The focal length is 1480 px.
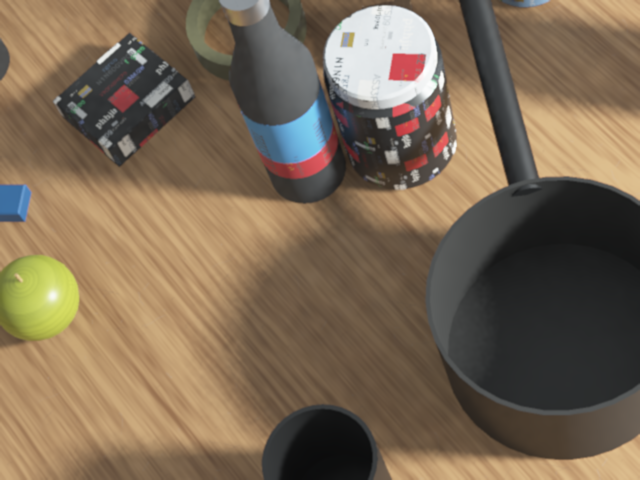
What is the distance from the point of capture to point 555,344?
1.04m

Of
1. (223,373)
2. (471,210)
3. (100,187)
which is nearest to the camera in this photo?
(471,210)

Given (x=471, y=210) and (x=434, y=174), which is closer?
(x=471, y=210)

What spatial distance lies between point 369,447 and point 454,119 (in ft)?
0.94

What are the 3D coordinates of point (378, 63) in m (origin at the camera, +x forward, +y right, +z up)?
(1.018, 0.040, 0.122)

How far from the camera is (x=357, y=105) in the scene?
102.0cm

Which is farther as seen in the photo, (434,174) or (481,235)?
(434,174)

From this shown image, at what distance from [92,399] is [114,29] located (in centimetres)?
33.0

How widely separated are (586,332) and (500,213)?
10.6 centimetres

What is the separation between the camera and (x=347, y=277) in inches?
43.04

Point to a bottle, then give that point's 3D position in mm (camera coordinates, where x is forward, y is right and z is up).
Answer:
[283, 104], at (1006, -25, 92)

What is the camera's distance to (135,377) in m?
1.09

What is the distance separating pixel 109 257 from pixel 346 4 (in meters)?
0.28

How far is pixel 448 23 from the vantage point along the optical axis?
117.9 cm

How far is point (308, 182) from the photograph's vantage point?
110.0cm

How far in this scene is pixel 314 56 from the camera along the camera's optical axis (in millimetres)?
1188

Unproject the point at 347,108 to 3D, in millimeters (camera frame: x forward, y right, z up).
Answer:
(1029, 19, 91)

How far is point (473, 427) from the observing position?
102.4 centimetres
